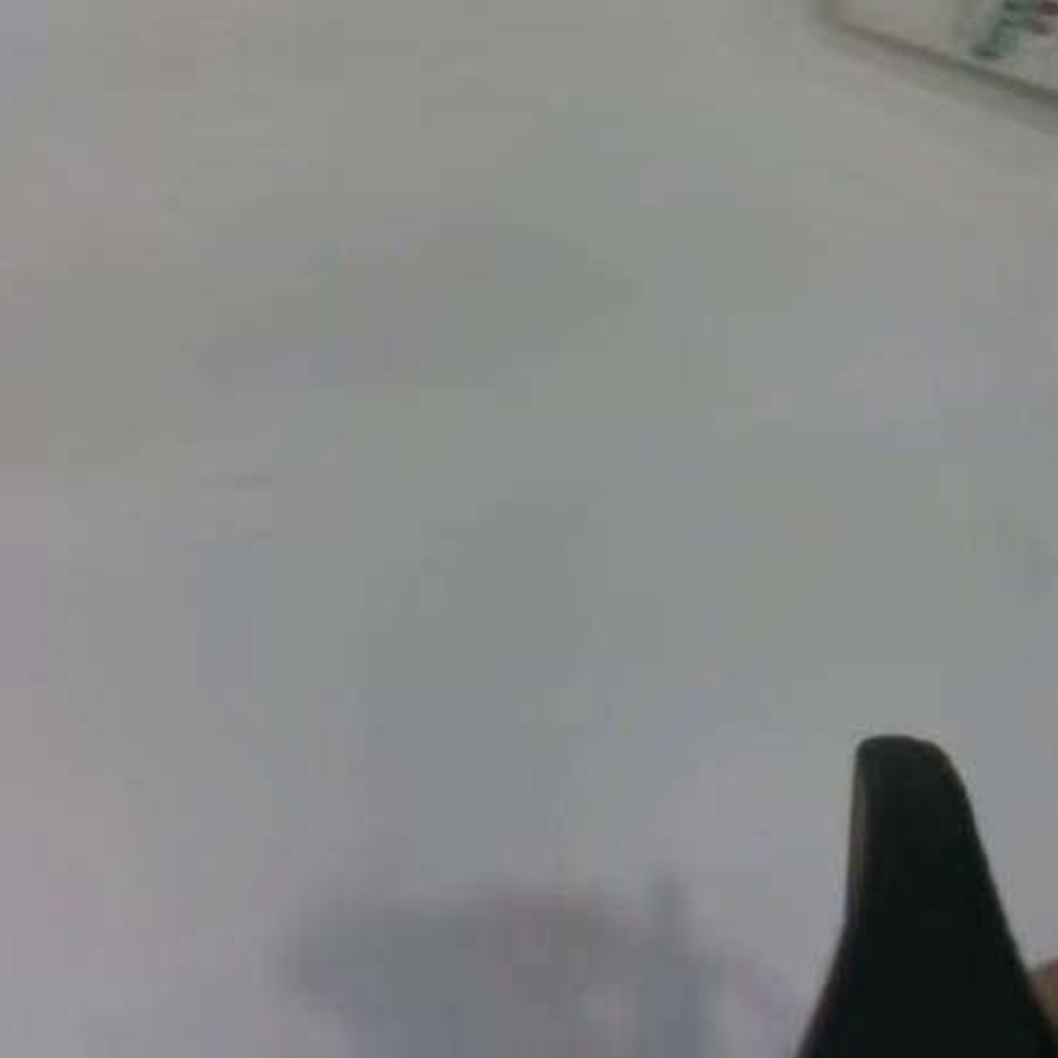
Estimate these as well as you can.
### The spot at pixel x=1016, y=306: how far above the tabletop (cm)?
Approximately 0.0 cm

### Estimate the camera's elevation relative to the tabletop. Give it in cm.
Approximately 48.8 cm

